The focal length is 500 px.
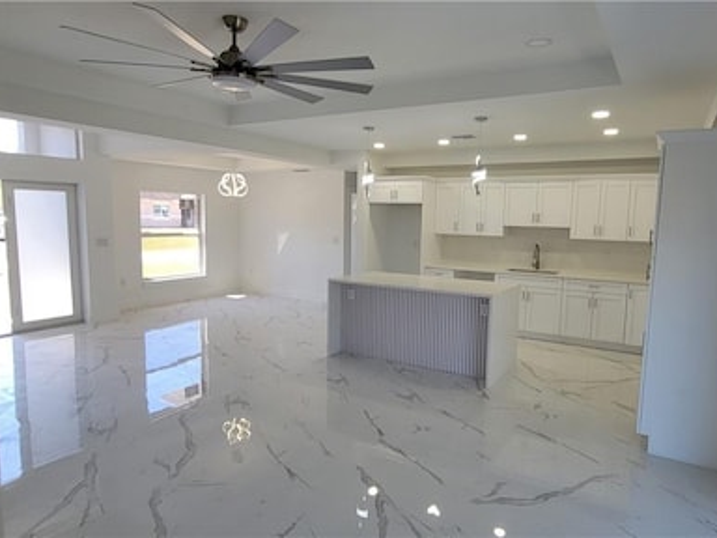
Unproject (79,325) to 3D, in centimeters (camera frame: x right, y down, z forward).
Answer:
(-361, 74, 677)

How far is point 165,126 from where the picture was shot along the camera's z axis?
4953 millimetres

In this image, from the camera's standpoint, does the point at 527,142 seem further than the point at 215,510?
Yes

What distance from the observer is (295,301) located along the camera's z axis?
8536 mm

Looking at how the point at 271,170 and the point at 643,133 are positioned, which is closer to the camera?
the point at 643,133

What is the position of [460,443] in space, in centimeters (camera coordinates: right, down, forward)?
(69, 117, 333)

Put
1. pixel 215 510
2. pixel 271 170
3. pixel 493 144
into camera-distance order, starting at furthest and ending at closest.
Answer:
pixel 271 170 → pixel 493 144 → pixel 215 510

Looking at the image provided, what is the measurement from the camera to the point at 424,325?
4977mm

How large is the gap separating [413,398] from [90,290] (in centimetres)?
483

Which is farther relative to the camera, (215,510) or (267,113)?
(267,113)

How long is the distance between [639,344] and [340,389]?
344 centimetres

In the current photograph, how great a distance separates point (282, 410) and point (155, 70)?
2878mm

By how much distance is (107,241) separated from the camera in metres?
6.97

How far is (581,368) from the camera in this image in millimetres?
4950

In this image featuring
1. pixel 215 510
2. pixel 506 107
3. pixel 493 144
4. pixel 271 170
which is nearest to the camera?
pixel 215 510

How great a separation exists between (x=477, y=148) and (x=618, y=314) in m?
2.68

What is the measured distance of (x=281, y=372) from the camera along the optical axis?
190 inches

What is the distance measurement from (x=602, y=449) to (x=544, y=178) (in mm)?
3760

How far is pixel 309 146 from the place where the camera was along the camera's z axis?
6796 mm

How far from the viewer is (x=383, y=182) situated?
7061 mm

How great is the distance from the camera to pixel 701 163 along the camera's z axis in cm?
282

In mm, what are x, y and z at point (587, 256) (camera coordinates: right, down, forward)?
(2924, -153, 6230)

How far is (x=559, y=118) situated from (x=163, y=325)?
539 centimetres
